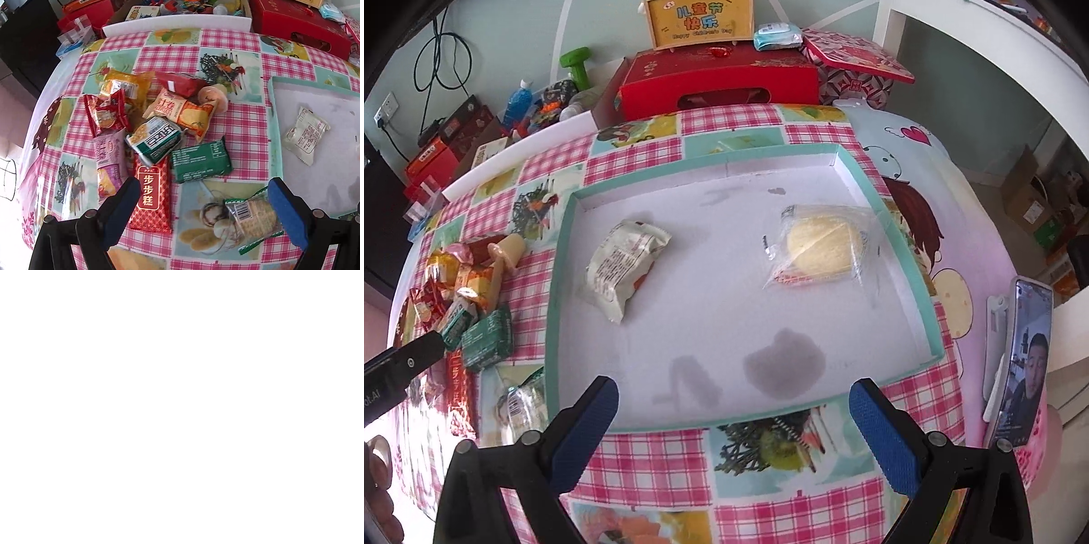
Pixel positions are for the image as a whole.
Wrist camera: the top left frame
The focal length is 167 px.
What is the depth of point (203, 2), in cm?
45.0
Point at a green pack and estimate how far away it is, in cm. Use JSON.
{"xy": [201, 161], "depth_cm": 20.7}
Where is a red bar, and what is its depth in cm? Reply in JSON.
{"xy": [151, 199], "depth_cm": 20.3}
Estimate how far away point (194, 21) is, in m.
0.33
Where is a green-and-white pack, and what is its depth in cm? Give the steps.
Position in the image: (156, 141)
Endpoints: (137, 153), (174, 123)
Span in pixels = sqrt((174 - 137)^2 + (153 - 123)^2) = 48 px
Real span: about 6.3 cm
Distance from the camera = focal length * real span / span in pixels = 167 * 6.3 / 48 = 21.9 cm
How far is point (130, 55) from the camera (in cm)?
30.6
